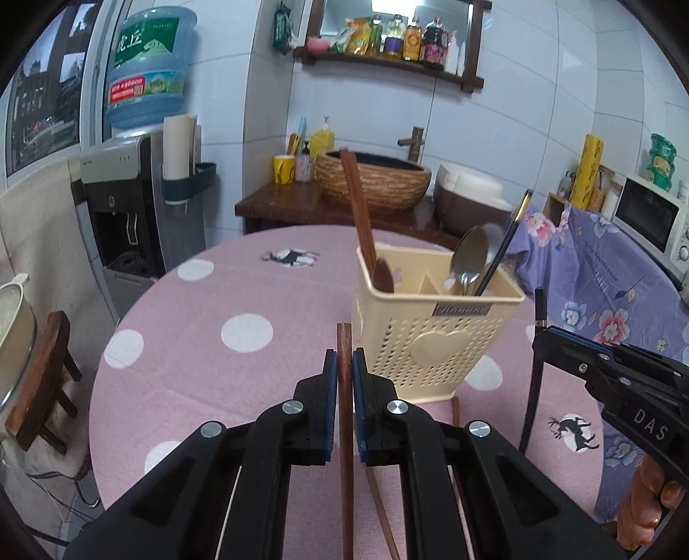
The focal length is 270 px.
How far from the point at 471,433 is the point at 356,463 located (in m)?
0.191

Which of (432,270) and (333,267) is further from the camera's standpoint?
(333,267)

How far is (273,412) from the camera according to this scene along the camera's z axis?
0.075 meters

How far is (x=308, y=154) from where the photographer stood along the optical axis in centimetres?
91.7

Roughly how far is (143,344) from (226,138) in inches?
26.18

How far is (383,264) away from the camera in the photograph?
17.0 cm

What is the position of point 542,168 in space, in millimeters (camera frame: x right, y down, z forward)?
(944, -576, 899)

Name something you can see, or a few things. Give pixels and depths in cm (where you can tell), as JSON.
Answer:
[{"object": "wooden stool", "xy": [48, 379]}, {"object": "brown wooden chopstick", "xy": [345, 431]}, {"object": "woven basin", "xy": [375, 181], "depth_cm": 67.3}, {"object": "water dispenser", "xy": [129, 194]}, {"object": "microwave", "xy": [655, 216]}, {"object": "pink dotted round table", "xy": [224, 302], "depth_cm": 36.7}]

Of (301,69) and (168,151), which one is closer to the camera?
(168,151)

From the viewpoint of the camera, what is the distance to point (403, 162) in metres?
0.889

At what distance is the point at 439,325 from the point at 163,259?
2.480 ft

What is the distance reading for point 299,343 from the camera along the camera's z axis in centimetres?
32.5

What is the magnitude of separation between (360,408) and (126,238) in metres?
0.869

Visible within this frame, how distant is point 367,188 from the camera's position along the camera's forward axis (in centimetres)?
68.8

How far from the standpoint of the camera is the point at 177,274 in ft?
1.328

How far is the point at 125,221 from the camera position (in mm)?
558

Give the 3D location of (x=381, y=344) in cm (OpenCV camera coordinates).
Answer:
(2.8, 4.3, 19.8)

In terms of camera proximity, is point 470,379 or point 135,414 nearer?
point 135,414
